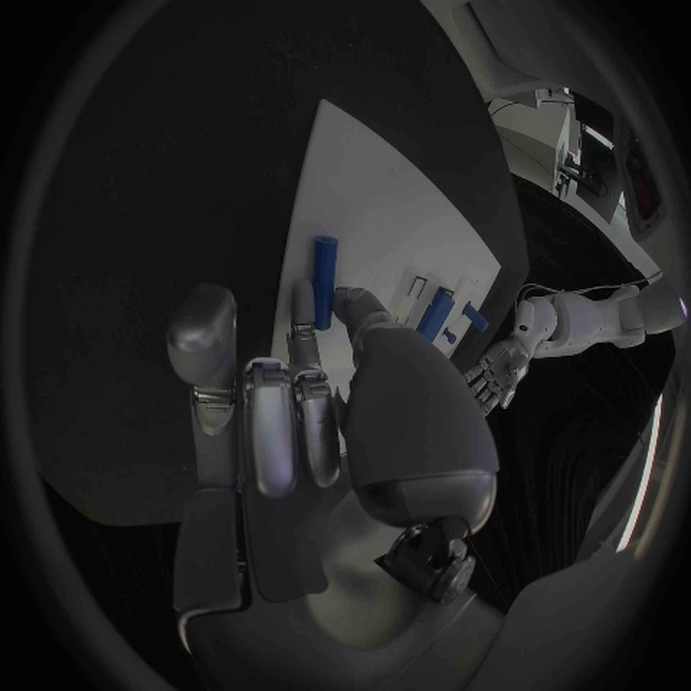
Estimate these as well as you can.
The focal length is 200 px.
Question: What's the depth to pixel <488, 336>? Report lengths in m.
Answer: 0.52 m

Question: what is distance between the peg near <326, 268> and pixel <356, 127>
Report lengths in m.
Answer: 0.07 m

